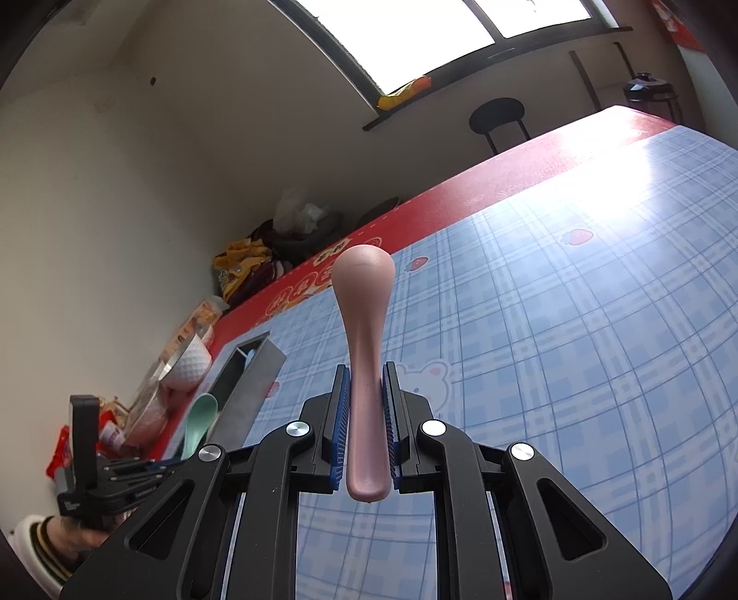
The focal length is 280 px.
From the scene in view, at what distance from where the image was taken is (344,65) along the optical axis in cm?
90.3

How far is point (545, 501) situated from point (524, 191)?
0.335 meters

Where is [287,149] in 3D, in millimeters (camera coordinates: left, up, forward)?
(357, 729, 1149)

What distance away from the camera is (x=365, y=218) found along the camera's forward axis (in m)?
1.216

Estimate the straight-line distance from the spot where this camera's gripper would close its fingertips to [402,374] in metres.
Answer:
0.085

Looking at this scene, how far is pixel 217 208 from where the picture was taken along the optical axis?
48.34 inches

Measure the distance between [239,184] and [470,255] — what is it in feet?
4.580

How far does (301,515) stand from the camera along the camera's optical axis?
156mm

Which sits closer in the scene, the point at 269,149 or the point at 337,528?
the point at 337,528

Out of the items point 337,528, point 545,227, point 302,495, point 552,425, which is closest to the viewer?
point 552,425

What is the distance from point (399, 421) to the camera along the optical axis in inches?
3.25

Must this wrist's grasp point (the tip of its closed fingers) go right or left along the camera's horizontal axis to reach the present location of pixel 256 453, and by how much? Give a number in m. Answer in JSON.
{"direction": "left", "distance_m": 0.031}

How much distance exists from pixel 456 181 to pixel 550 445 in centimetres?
45.3

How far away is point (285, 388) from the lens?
30.0 cm

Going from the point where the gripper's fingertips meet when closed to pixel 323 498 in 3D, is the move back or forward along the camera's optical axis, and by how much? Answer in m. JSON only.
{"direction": "forward", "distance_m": 0.031}

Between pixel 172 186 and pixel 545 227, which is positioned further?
pixel 172 186

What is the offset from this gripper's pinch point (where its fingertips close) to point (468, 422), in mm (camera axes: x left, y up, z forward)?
(-58, -29, 16)

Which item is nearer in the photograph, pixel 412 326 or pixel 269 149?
pixel 412 326

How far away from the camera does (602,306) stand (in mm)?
131

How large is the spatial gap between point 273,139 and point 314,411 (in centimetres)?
138.1

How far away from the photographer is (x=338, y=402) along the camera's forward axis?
0.094 meters

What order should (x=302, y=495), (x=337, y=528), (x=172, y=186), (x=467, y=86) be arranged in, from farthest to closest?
1. (x=172, y=186)
2. (x=467, y=86)
3. (x=302, y=495)
4. (x=337, y=528)

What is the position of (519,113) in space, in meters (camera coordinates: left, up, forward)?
(-0.586, 0.728, 0.771)

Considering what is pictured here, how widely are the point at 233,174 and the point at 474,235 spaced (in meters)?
1.392

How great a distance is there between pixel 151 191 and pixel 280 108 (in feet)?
2.256

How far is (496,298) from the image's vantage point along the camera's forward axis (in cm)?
20.2

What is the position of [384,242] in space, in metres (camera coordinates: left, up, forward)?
(-0.032, 0.099, 0.435)
